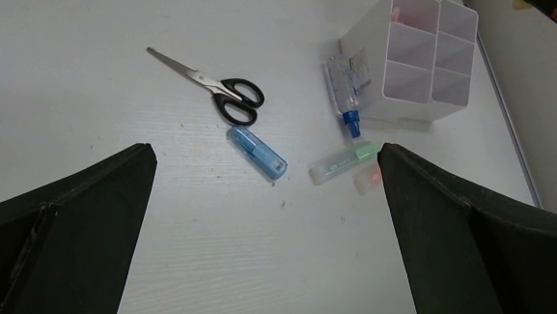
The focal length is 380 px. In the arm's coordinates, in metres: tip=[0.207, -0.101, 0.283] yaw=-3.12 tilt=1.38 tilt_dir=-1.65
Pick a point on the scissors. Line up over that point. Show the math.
Scissors: at (226, 95)
Going straight down, the gripper lands at: (145, 240)
Offset right in the image: about 0.071 m
Offset up in the image: about 0.178 m
Image right, in the arm's axes = (cos(yaw), sin(yaw)) = (cos(-3.12), sin(-3.12)) = (-1.000, -0.022)
Image up, in the arm's axes = (-sin(yaw), cos(yaw)) = (0.022, -1.000)
Move = offset right * image right + offset up * image up = 0.071 * (-1.000, -0.022) + 0.178 * (0.022, -1.000) = (-0.067, -0.180) m
Target = tip + move = (0.207, -0.101) + (-0.067, -0.180) = (0.140, -0.281) m
Length of the move = sqrt((-0.067)^2 + (-0.180)^2) = 0.192 m
Already lined up (within 0.02 m)? 0.192 >= 0.02, so no
